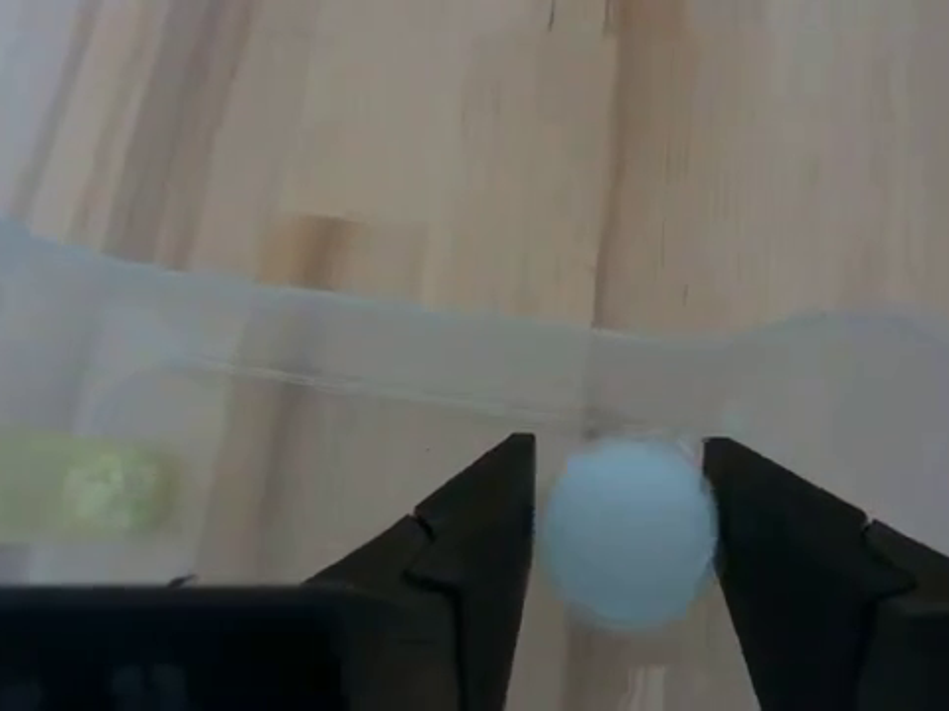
Give your best guess for how wide the white-capped medicine bottle at (625, 532) is.
[a] 0.026 m
[b] 0.052 m
[c] 0.075 m
[d] 0.037 m
Answer: [a] 0.026 m
Estimate the distance between the camera and the white-capped medicine bottle at (625, 532).
[a] 0.049 m
[b] 0.090 m
Answer: [b] 0.090 m
